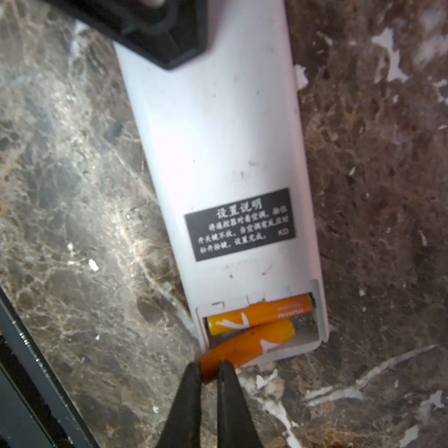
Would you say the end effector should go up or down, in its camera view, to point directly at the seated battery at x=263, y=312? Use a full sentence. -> In my own camera frame, to point at the seated battery at x=263, y=312 I have to go up.
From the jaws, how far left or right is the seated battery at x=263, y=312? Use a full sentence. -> To line the gripper up with the seated battery at x=263, y=312, it needs to move 0.023 m to the right.
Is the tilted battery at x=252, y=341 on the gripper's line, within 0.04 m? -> yes
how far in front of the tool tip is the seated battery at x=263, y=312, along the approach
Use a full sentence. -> To be level with the seated battery at x=263, y=312, the gripper must still advance 0.011 m.
